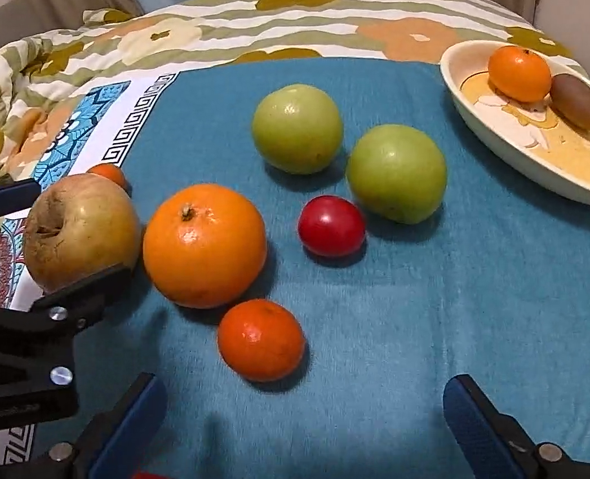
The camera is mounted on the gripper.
i need the depth for point (298,102) -> Estimated at 185 millimetres.
Where along the depth axis is point (137,336), counting from the camera? -> The depth is 170 millimetres.
how far apart point (436,307) and point (92,339) -> 192 millimetres or so.
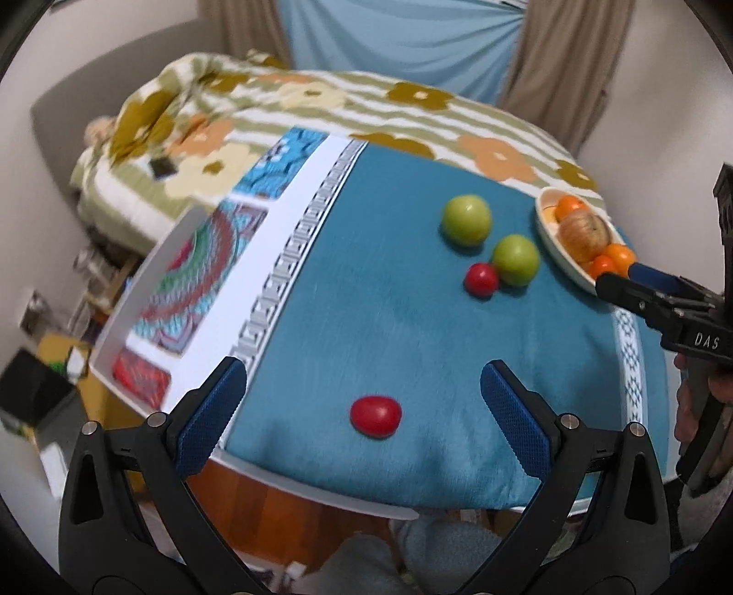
i need the depth for point (171,343) -> Estimated at 200 millimetres.
Where along the depth axis is point (206,346), counting from the camera? -> The depth is 206 millimetres.
how far apart point (336,452) and point (171,343) -> 165 millimetres or so.
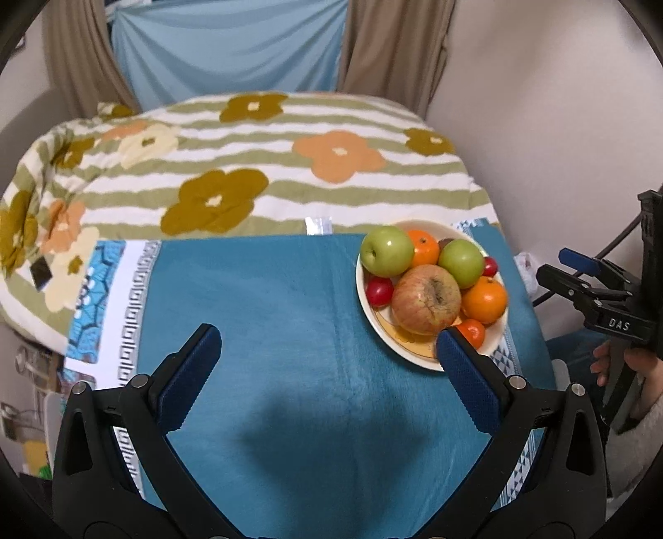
i need the depth for point (456,400) -> Estimated at 223 millimetres.
Where along the depth axis is point (238,246), counting from the camera? -> The depth is 310 millimetres.
how far apart point (456,400) and point (483,263) -> 156 millimetres or so.
